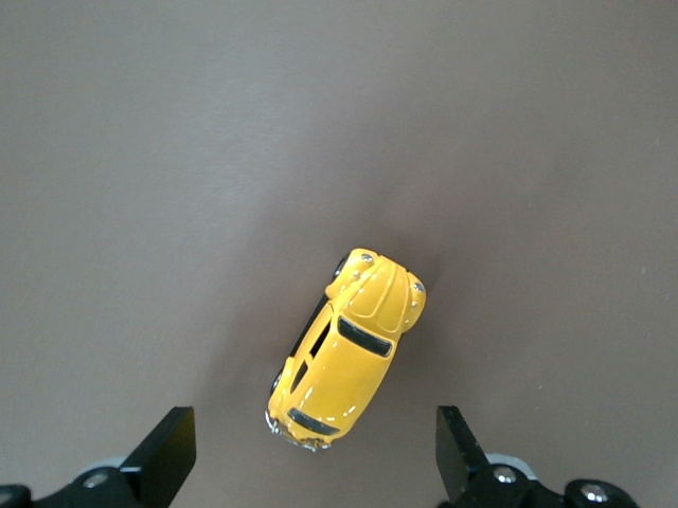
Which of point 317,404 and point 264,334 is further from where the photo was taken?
point 264,334

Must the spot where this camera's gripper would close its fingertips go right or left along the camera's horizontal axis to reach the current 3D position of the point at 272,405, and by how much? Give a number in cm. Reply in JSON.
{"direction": "left", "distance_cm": 2.6}

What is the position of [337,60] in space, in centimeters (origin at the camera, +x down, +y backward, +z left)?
(-10.0, -20.7, 0.2)

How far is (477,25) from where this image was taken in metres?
0.212

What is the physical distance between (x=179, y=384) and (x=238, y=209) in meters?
0.101

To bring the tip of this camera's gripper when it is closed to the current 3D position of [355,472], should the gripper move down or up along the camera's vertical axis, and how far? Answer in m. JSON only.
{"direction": "down", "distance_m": 0.063}

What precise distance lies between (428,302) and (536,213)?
7.8cm

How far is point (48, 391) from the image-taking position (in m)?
0.215

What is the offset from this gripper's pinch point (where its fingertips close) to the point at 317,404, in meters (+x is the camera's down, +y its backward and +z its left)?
(0.007, -0.030, 0.002)

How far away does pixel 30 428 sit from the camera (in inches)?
8.53

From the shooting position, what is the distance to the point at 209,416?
0.740 feet

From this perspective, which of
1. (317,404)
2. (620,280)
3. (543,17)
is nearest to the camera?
(317,404)

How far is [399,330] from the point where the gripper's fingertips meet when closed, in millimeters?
60

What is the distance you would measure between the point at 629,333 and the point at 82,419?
1.038ft

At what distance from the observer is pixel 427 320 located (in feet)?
0.757

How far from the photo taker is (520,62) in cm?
21.6

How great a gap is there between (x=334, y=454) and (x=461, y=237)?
144 millimetres

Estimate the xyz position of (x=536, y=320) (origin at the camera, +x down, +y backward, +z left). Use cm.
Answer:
(3.6, -23.7, -11.3)

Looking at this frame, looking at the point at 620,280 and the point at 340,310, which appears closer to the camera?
the point at 340,310

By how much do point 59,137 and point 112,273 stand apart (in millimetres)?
71

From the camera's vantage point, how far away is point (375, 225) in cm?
22.1

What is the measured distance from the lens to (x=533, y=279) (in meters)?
0.234

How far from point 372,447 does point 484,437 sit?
0.068 meters

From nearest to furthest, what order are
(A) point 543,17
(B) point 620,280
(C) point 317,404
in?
1. (C) point 317,404
2. (A) point 543,17
3. (B) point 620,280

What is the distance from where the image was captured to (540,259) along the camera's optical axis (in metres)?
0.232

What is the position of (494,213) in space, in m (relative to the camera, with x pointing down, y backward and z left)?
(-0.025, -0.226, -0.084)
